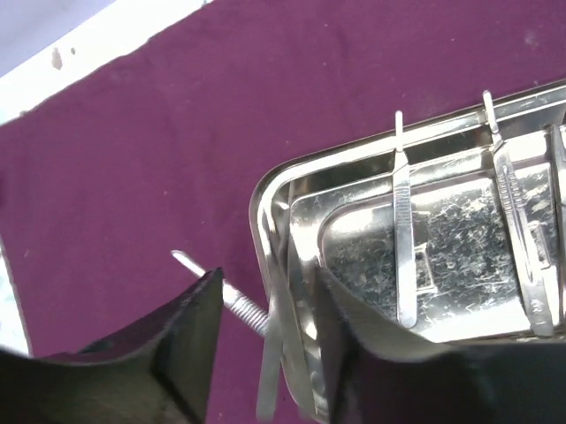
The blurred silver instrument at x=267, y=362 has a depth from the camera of 0.23 m.
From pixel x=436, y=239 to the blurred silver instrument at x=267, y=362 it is 0.13 m.
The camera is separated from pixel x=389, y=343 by 0.07 m.
